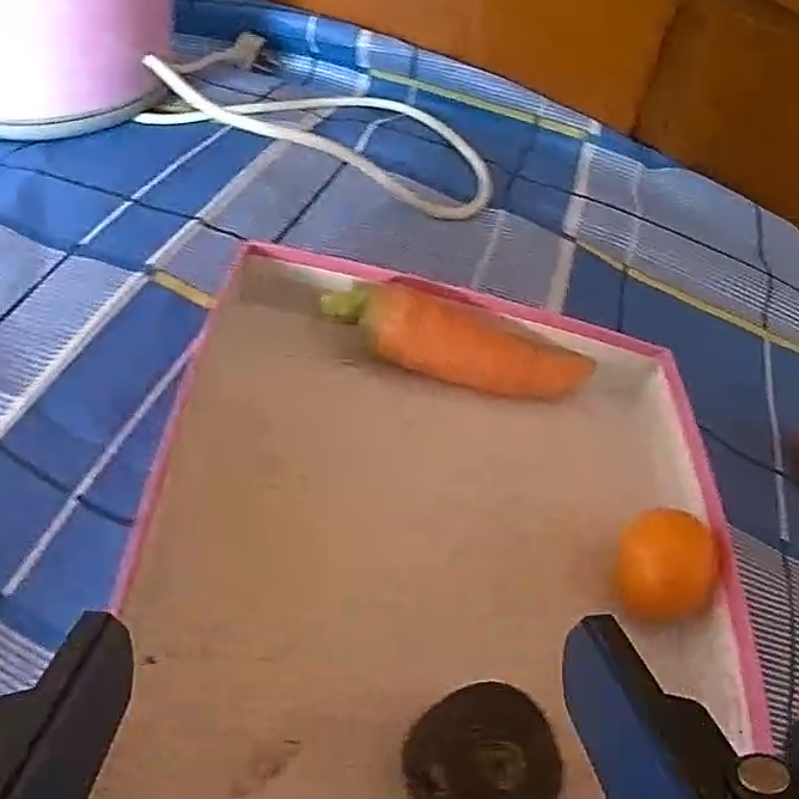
If a flashlight at the carrot were aimed straight at the pink kettle, which way across the photo would its beam point, left or right? -> Left.
If you crop this photo from the top edge downward, is the pink kettle the last of the two to be cut away, compared with the carrot? -> No.
Which side of the carrot is the pink kettle not on, left or right? -> Right.
